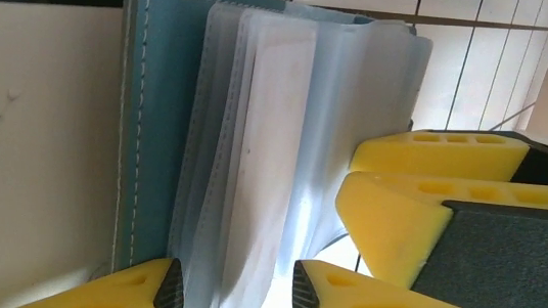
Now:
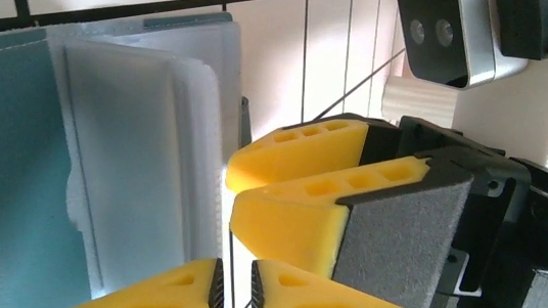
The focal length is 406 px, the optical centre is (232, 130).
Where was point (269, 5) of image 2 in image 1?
[444, 32]
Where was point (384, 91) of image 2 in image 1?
hidden
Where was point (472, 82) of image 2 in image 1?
out of view
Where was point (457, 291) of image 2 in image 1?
out of view
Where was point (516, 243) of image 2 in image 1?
out of view
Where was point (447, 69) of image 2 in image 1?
out of view
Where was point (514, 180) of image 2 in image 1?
out of view
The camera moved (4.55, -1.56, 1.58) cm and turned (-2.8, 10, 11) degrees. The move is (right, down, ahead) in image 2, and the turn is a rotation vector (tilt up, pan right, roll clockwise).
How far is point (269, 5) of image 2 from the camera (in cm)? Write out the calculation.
Same point in image 1: (444, 32)
Lens distortion: small
Corrected for the turn = (444, 32) rotated by (2.8, -10, -11) degrees = (341, -12)
Shift in x = 341 - 269 = 72 px
Pixels from centre = 341 - 232 = 109 px
Depth = (focal length * move right - pixels from centre * move ahead) / shift = (406 * 4.55 - 109 * 1.58) / 72 = (1847.3 - 172.22) / 72 = 1675.08 / 72 = 23.3 cm
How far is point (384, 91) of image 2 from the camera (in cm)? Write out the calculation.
Same point in image 1: hidden, so can't triangulate
Estimated depth ≈ 53.2 cm
